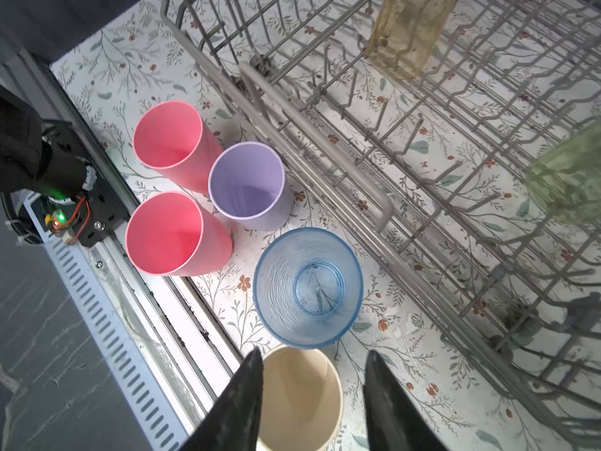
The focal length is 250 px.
Operator: If pixels are streamed from the bottom row upward, does the beige cup at (313,415) arrive after the lilac cup at (250,194)?
Robot: no
Operator: Is nudging the lilac cup at (250,194) to the left in the camera frame the way to close the gap between it and the gripper?
Robot: no
